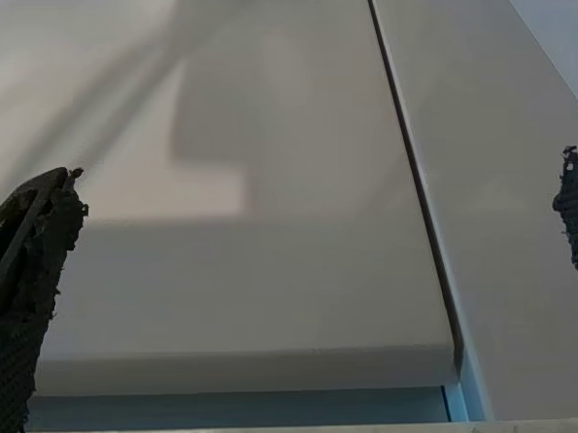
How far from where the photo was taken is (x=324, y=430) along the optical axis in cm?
13.3

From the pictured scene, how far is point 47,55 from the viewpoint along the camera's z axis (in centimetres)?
32.2

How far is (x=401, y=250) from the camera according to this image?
0.202 metres

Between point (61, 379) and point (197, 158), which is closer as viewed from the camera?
point (61, 379)

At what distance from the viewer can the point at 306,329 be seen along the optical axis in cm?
18.1

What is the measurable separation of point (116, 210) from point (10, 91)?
116mm

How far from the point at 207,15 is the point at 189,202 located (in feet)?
0.535

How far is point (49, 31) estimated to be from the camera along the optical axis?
0.346m

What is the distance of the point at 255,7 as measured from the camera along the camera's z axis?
13.87 inches

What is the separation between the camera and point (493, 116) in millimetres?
254

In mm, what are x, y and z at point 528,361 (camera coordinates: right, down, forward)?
(62, 38, 167)

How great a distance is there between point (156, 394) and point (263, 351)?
0.110 ft

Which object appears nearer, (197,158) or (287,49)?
(197,158)

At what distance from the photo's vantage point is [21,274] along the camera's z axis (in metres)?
0.091

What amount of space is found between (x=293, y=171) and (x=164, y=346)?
0.088 meters

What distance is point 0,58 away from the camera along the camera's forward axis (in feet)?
1.060

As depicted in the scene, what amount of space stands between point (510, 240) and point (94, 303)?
132 mm

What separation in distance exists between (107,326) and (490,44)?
0.219 m

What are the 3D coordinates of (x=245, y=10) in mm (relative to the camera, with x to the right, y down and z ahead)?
(-26, -116, 351)

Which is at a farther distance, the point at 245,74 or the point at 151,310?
the point at 245,74

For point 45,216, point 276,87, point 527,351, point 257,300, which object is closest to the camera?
point 45,216

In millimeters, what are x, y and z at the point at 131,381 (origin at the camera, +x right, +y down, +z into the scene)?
(-45, 47, 177)

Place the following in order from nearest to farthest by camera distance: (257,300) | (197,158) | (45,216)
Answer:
(45,216) < (257,300) < (197,158)
